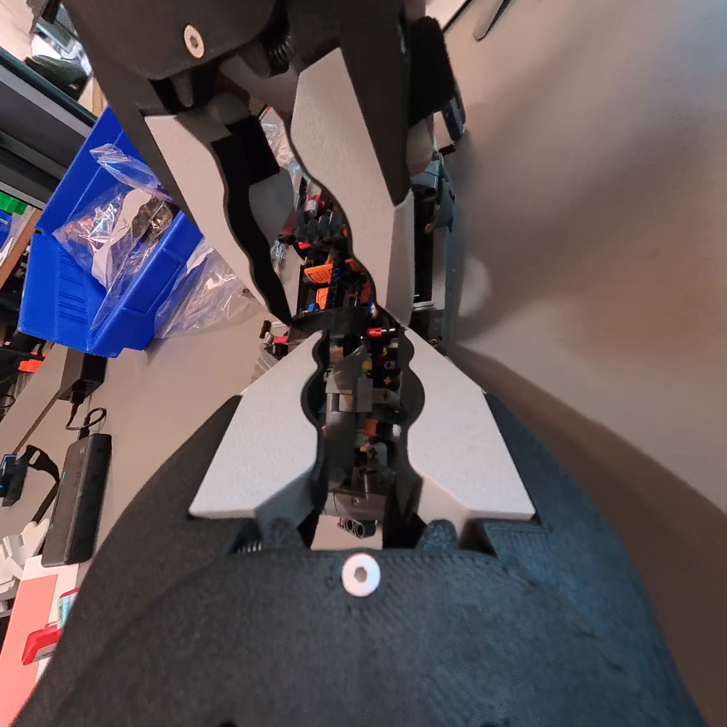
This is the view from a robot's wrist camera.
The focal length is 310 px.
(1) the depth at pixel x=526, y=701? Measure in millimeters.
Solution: 38 mm
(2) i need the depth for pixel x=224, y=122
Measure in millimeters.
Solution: 115 mm
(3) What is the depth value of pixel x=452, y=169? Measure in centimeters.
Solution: 20 cm
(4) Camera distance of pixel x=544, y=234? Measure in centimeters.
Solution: 16 cm
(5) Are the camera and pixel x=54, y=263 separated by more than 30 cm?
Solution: yes
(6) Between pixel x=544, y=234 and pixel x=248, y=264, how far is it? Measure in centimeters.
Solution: 15 cm
